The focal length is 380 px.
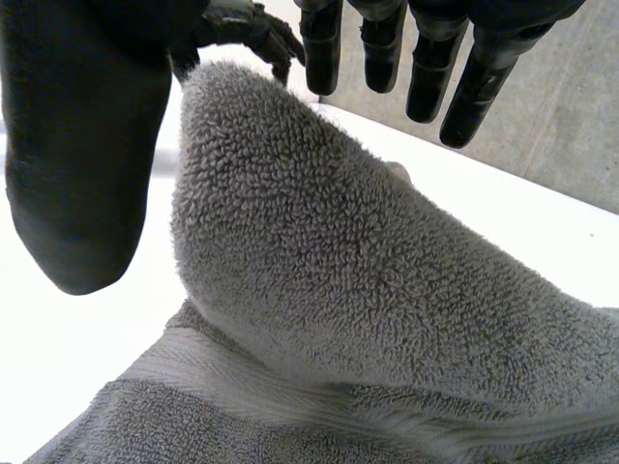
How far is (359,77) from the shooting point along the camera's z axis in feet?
2.985

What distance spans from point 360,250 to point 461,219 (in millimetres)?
412

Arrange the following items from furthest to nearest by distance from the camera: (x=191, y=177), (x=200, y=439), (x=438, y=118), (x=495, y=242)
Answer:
(x=438, y=118) > (x=495, y=242) > (x=200, y=439) > (x=191, y=177)

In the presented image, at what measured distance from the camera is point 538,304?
0.372 feet

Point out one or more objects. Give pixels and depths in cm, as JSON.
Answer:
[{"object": "hump", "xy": [338, 270], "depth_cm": 9.9}]

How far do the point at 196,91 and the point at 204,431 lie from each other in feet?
0.475

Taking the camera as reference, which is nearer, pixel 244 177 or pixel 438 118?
pixel 244 177

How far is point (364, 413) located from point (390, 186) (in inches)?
4.51

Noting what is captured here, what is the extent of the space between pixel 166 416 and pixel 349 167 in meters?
0.143

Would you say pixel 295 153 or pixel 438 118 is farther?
pixel 438 118

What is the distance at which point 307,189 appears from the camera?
3.67 inches

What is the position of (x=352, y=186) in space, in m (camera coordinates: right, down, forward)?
(0.012, -0.011, 0.095)

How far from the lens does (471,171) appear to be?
2.100ft

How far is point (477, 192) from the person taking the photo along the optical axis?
1.834 ft

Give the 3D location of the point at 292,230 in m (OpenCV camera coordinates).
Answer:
(-0.003, 0.000, 0.096)

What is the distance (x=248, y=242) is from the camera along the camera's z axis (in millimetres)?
96

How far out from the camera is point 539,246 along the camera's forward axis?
435 mm

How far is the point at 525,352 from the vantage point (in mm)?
109
